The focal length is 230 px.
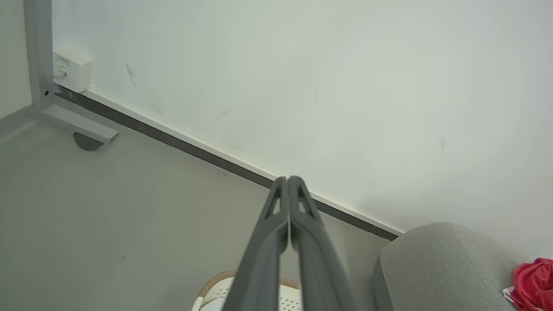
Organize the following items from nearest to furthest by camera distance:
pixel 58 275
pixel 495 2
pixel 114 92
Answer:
pixel 58 275 → pixel 495 2 → pixel 114 92

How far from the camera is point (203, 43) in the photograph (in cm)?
58.1

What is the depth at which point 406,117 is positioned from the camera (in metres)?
0.644

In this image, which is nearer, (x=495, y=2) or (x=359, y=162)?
(x=495, y=2)

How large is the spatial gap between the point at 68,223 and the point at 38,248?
0.215 feet

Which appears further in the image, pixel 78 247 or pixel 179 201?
pixel 179 201

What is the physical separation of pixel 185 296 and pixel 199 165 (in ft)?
1.311

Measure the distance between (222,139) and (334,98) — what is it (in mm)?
361

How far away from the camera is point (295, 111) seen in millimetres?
662

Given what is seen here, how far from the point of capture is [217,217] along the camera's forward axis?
2.128 ft

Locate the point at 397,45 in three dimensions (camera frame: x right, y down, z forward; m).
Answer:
(0.291, -0.266, 0.547)

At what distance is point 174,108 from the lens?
68.5 centimetres

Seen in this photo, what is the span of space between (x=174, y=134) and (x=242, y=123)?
220mm

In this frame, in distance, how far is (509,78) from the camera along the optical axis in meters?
0.558

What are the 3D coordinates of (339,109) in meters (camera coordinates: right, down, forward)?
(0.179, -0.129, 0.649)

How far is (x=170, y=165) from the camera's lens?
2.320ft

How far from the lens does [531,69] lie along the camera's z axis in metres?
0.539

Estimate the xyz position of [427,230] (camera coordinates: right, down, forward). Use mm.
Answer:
(406, 203, 587)

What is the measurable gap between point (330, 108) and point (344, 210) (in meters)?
0.412

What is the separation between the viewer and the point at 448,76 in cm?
57.3

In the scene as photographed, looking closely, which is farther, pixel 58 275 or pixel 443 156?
pixel 443 156

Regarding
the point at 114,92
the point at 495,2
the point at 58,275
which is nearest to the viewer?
the point at 58,275

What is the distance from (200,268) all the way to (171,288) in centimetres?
7.3
